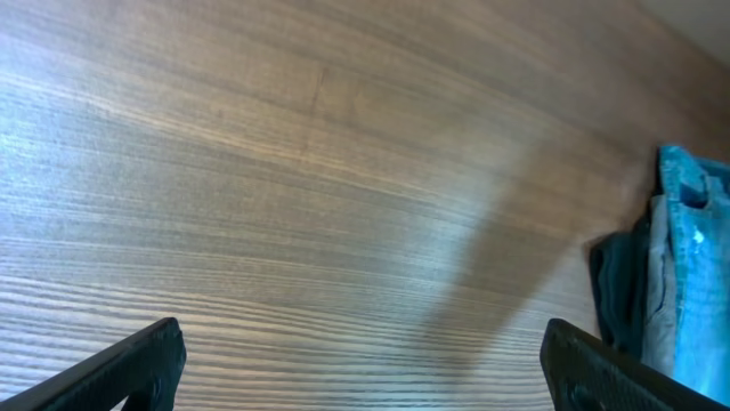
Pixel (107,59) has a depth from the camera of 27.2 cm.
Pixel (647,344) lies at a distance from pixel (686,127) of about 38.1 cm.
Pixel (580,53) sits 50.2 cm from the camera.
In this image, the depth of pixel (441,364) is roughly 38.7 cm.
